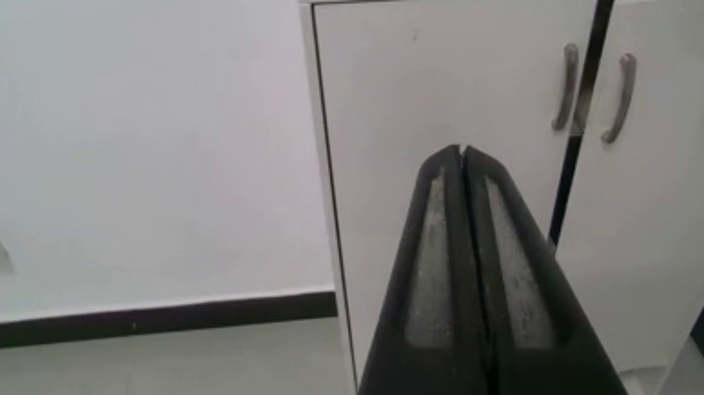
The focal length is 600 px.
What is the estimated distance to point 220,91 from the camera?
2.534 ft

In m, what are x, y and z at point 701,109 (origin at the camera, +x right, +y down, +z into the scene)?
(0.323, -0.082, 0.521)

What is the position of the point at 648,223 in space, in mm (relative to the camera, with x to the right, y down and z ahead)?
(320, 28, 617)

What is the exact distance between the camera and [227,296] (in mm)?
1031

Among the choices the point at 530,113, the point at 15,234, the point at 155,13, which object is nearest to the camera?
the point at 530,113

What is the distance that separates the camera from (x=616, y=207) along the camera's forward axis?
1.951ft

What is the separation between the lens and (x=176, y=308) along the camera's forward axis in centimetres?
103.0

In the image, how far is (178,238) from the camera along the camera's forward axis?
0.94 metres

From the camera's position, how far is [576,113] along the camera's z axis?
1.682ft

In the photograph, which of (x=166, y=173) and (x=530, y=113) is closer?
(x=530, y=113)

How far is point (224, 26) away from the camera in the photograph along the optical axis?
716 mm

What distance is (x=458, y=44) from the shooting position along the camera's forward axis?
1.494ft

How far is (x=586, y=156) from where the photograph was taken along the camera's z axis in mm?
546

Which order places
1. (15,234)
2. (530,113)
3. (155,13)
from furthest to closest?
(15,234)
(155,13)
(530,113)

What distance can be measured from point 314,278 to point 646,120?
633 mm

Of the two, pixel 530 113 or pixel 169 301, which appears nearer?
pixel 530 113

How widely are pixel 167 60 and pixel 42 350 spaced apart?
0.61 meters

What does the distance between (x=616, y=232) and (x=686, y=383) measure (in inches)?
19.23

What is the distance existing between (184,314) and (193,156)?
329 mm

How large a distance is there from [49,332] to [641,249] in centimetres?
93.4

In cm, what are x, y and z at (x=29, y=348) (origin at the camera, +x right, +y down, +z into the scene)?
(-54.0, 25.5, 106.6)

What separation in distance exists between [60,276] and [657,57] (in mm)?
898
